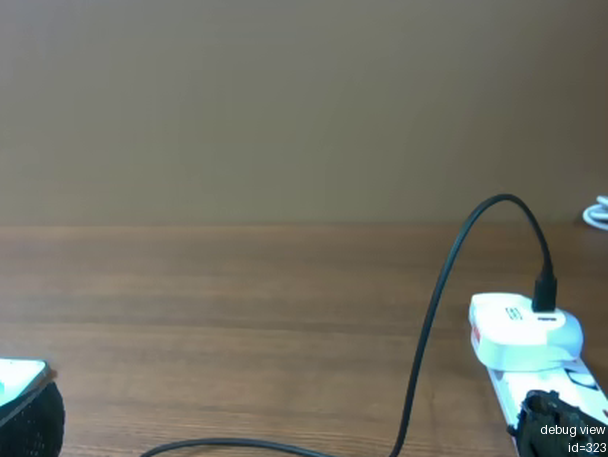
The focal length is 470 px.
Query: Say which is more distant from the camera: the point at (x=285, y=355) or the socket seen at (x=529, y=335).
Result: The point at (x=285, y=355)
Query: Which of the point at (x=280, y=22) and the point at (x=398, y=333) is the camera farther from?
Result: The point at (x=280, y=22)
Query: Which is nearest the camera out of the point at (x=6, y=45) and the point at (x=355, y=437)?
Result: The point at (x=355, y=437)
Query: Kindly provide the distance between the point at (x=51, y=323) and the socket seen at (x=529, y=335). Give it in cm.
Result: 41.7 centimeters
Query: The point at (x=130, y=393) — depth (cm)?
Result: 35.9 centimeters
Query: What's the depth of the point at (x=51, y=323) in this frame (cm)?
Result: 44.7 centimeters
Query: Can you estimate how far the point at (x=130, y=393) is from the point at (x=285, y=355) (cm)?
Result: 12.5 centimeters
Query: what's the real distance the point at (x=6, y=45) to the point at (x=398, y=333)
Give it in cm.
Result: 56.8 centimeters
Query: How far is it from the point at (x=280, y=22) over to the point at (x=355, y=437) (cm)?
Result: 44.0 centimeters
